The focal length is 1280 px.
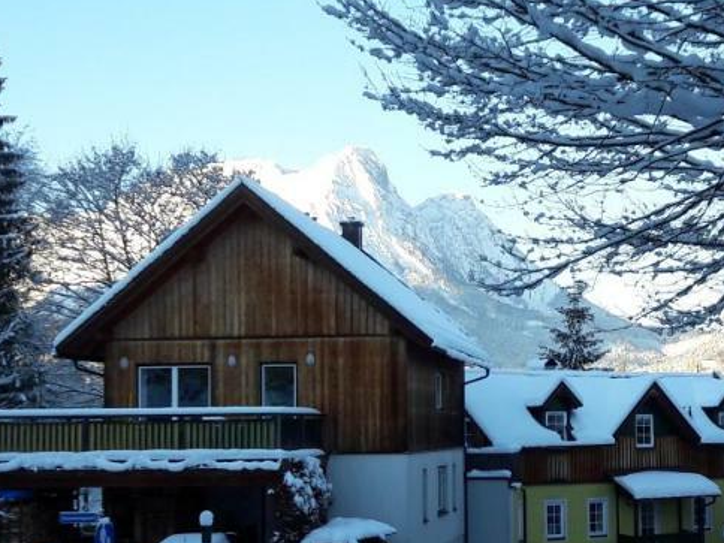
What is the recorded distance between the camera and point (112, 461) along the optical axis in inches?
1075

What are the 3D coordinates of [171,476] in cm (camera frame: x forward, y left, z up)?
(2691, 398, -431)

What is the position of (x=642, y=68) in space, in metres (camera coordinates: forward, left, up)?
(6.57, -1.44, 1.04)

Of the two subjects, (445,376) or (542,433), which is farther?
(542,433)

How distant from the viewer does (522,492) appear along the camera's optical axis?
147ft

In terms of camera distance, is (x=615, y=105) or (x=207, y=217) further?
(x=207, y=217)

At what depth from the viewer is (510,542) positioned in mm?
42781

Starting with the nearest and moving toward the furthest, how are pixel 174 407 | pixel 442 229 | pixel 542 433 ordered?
pixel 442 229
pixel 174 407
pixel 542 433

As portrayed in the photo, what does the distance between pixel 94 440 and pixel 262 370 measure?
4.59m

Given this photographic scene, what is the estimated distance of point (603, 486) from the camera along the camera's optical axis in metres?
47.8

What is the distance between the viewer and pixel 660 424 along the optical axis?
165 ft

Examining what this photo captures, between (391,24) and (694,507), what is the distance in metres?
45.6

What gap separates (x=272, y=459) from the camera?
26.4m

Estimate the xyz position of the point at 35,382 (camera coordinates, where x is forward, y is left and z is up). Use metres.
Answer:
(43.32, 10.79, -3.73)

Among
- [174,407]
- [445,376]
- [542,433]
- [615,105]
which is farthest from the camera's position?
[542,433]

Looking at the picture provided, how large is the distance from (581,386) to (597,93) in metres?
45.2

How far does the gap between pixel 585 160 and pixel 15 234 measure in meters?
39.7

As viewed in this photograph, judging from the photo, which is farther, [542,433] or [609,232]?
[542,433]

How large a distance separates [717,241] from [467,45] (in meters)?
1.72

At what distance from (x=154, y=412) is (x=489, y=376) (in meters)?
22.8

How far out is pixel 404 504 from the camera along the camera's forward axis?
2994cm

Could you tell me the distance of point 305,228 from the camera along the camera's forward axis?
30.7 meters

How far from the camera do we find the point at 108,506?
29.1 metres
